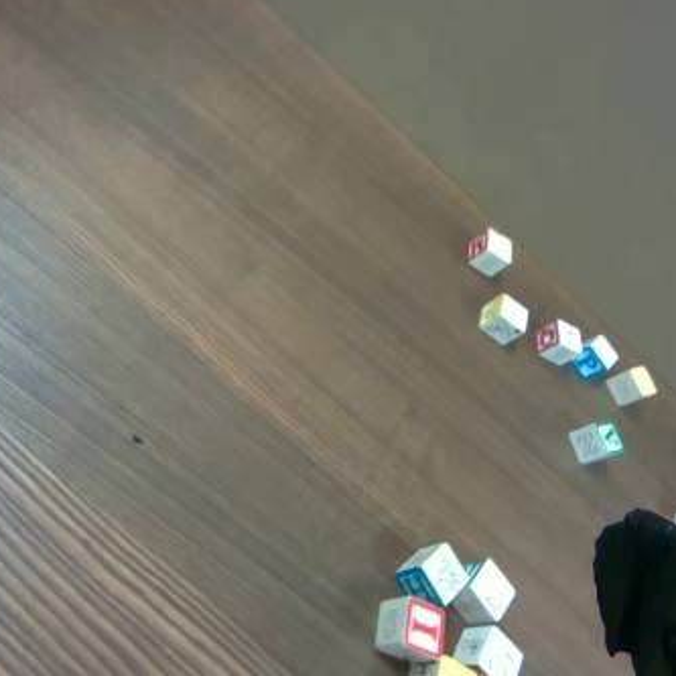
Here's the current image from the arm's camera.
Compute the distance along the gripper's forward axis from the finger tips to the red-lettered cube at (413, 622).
20.3 centimetres in the pointing direction.
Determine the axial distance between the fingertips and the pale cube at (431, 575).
23.1 centimetres more.
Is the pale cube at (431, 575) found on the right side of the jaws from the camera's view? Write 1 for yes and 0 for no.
1
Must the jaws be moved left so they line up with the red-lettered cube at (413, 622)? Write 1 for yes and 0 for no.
0
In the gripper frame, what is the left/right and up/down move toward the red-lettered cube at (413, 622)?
The gripper should go 6.8 centimetres right and 27.0 centimetres down.
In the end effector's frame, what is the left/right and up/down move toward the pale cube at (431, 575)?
To center the pale cube at (431, 575) on the tool axis, the gripper moves 8.3 centimetres right and 26.2 centimetres down.
